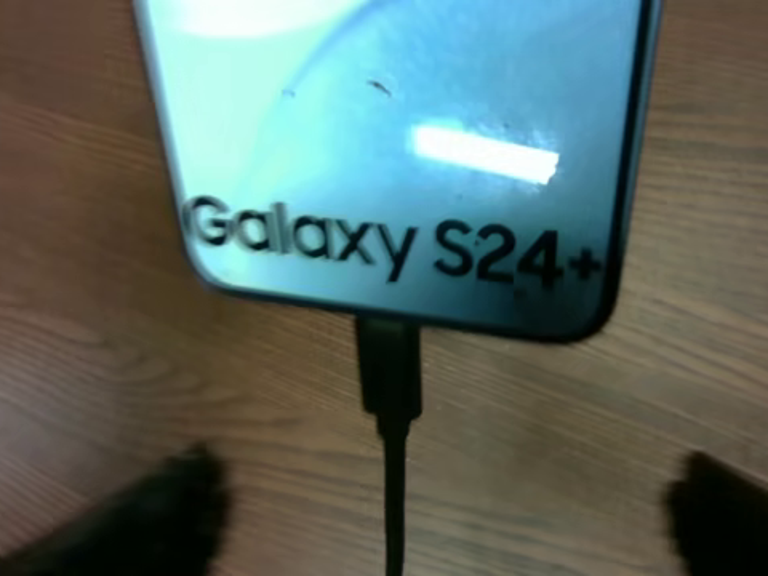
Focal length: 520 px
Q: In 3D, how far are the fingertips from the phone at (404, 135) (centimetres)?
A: I estimate 6.1 centimetres.
